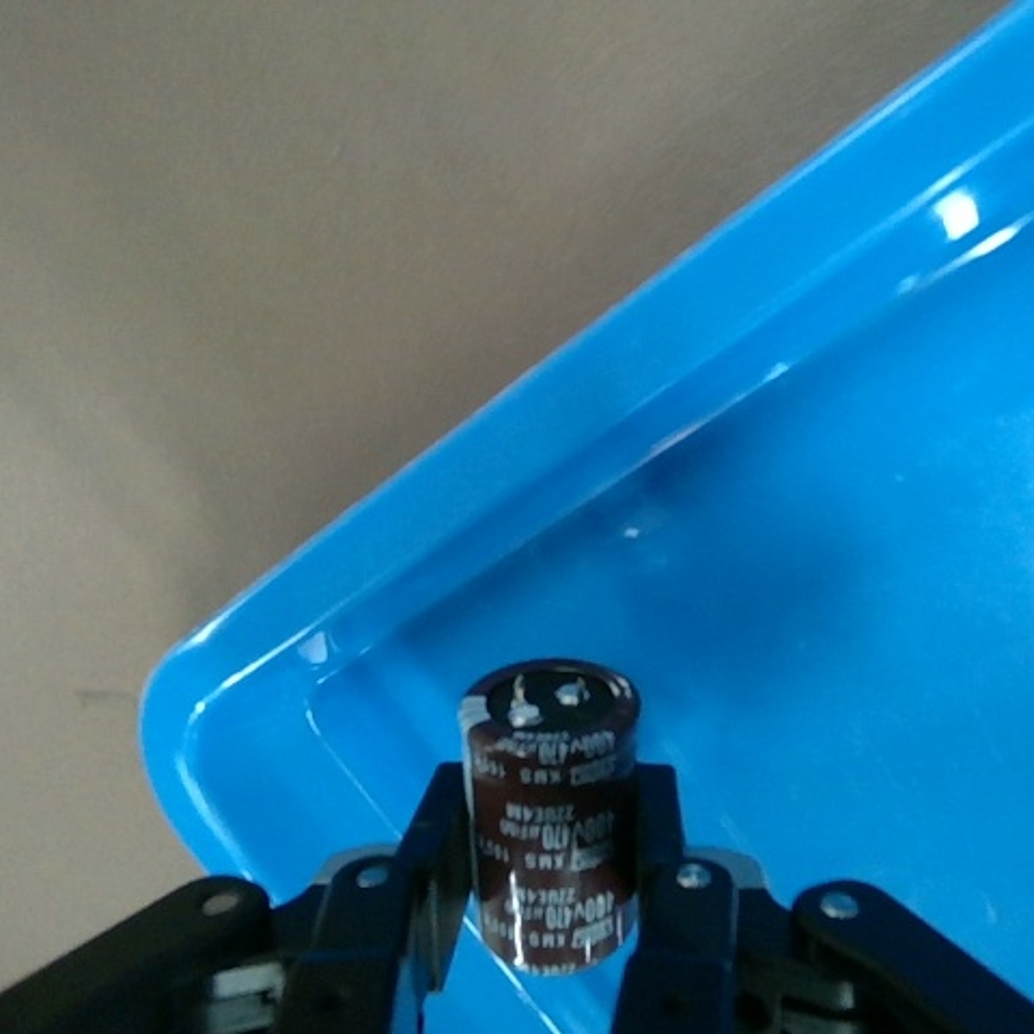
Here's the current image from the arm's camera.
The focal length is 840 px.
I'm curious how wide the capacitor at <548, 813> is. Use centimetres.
2.7 centimetres.
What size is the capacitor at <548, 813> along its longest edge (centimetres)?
5.2 centimetres.
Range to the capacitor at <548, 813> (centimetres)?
13.0 centimetres.
